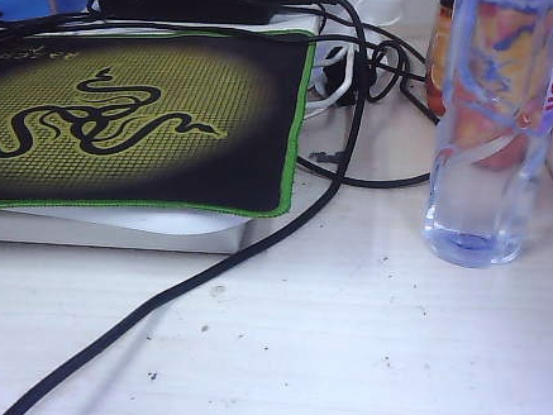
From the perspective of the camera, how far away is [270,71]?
0.408m

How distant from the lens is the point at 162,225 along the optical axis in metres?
0.287

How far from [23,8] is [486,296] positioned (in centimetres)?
45.1

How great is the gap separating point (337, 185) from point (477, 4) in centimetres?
16.6

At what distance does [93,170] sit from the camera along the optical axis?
309 millimetres

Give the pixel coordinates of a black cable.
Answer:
[141,313]

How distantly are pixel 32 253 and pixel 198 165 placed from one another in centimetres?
12.9

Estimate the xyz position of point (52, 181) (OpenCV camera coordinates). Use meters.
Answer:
(-0.117, -0.013, 0.301)

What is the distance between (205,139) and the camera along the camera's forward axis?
0.331 metres

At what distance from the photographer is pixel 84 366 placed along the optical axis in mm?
282

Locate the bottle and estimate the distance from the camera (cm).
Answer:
(503, 101), 28.1 cm

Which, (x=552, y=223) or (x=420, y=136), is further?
(x=420, y=136)

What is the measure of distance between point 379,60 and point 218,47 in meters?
0.151

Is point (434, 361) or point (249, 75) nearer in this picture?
point (434, 361)

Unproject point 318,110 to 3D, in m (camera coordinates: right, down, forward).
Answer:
(0.034, -0.078, 0.471)

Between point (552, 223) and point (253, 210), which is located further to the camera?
point (552, 223)

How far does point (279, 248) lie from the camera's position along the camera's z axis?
0.354 metres

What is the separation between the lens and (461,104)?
0.961 ft

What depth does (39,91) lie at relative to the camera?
0.398 m
